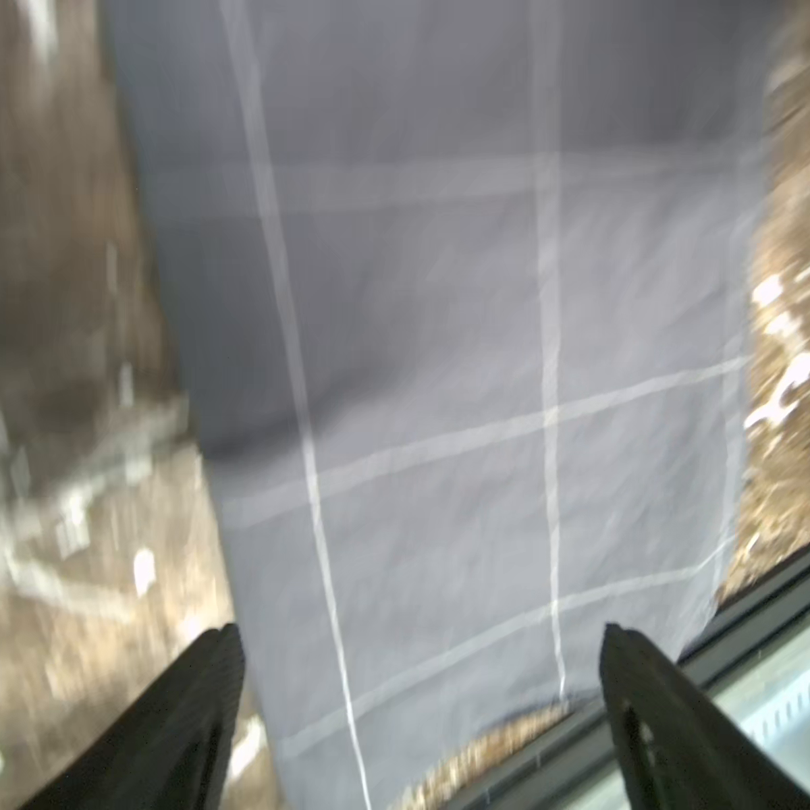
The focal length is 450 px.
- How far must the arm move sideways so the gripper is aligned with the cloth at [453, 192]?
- 0.8 cm to the right, more or less.
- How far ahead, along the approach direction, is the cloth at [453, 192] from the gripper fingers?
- 9.8 cm in the pointing direction.
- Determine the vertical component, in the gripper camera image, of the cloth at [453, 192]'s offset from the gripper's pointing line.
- Target offset 7.7 cm up.
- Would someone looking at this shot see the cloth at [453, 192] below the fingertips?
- No.
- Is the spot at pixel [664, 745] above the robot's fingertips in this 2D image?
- No.
